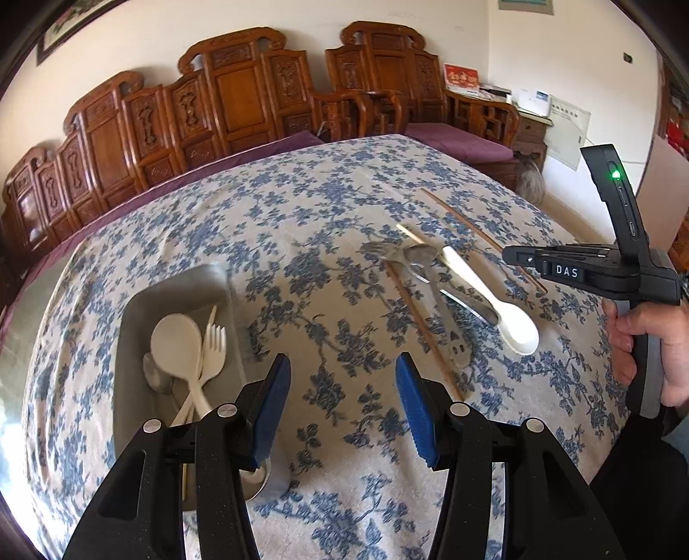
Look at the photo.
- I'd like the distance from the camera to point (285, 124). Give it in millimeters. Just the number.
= 1050
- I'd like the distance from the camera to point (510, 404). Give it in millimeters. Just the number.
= 173
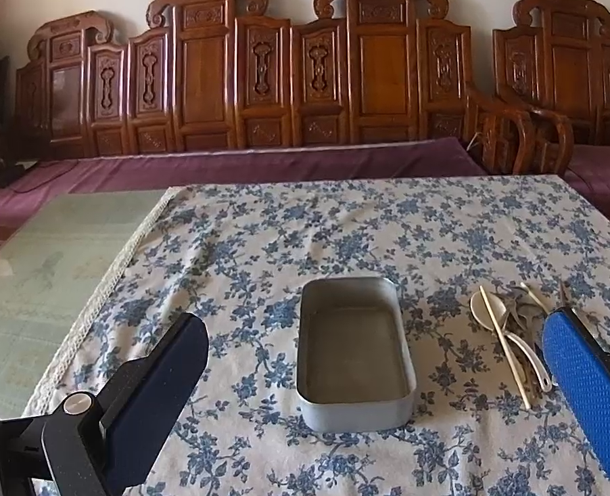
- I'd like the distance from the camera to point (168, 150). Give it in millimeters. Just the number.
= 1620
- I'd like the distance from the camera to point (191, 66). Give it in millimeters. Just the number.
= 1508
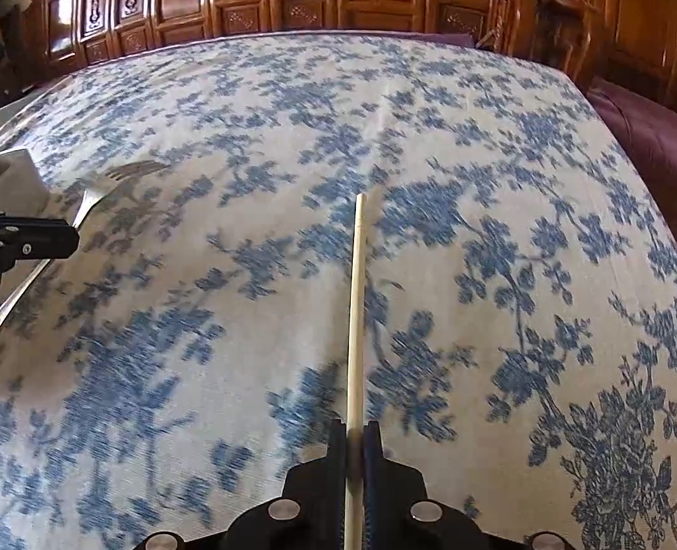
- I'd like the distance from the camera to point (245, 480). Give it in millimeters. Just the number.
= 126
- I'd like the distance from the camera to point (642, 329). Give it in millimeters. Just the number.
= 165
